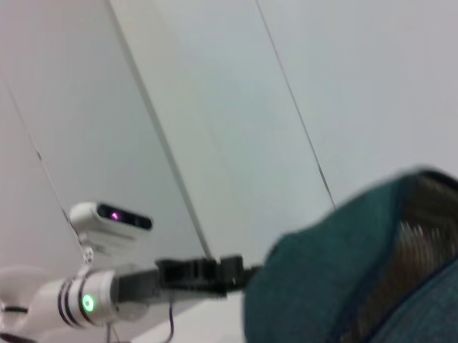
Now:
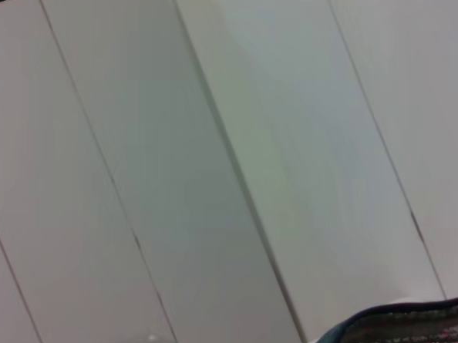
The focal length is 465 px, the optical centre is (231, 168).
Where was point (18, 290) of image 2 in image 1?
out of view
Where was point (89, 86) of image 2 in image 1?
[8, 52]
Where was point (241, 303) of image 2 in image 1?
hidden
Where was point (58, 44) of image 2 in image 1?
out of view
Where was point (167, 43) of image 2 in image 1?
[90, 11]
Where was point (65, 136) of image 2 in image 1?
out of view
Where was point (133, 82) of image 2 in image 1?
[56, 49]
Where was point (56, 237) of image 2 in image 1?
out of view
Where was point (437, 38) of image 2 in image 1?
[333, 4]
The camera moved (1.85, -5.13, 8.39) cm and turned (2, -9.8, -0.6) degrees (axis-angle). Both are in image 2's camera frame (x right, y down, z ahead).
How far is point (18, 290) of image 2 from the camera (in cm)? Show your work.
Match in image 1: out of view, so can't triangulate
Estimated depth ≈ 132.6 cm
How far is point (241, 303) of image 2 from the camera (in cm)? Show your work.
Match in image 1: hidden, so can't triangulate
Estimated depth ≈ 132.7 cm
